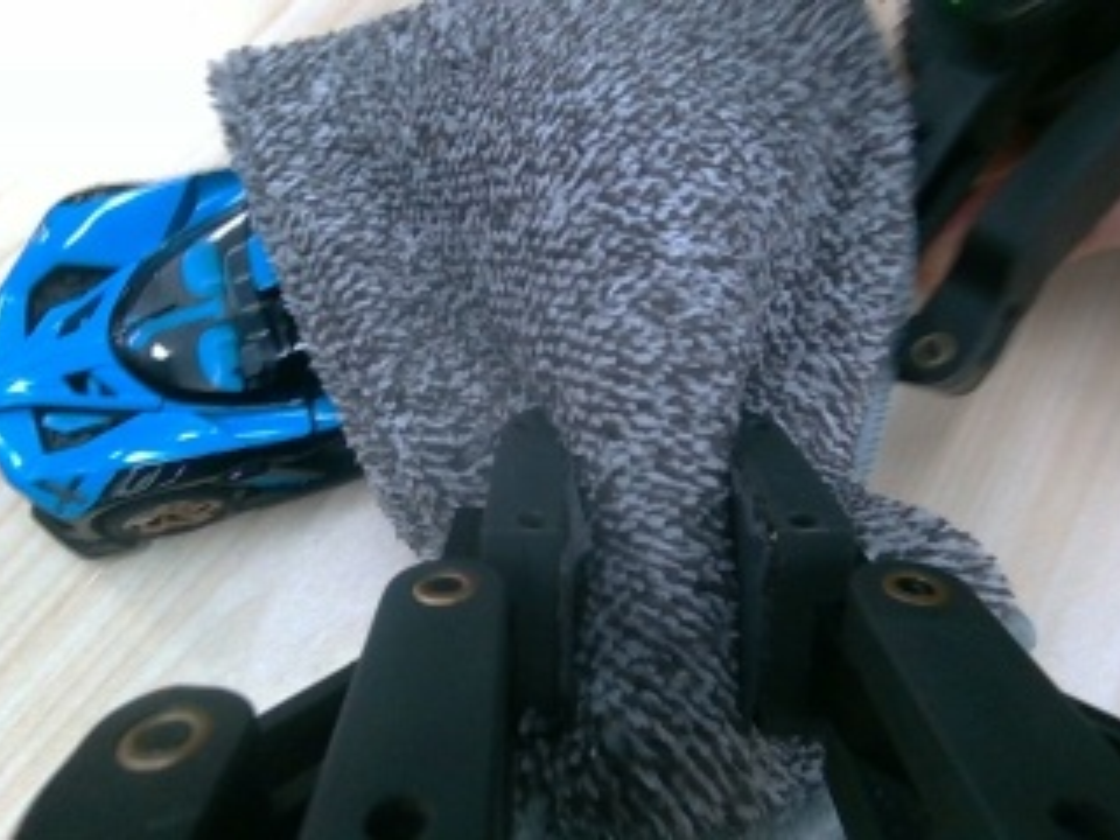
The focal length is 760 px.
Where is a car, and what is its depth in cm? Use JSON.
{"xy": [152, 414], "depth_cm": 13.5}
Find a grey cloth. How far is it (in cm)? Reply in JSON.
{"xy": [582, 187], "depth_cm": 9.2}
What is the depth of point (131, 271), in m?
0.14
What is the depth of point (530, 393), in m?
0.10
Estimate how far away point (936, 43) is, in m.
0.11
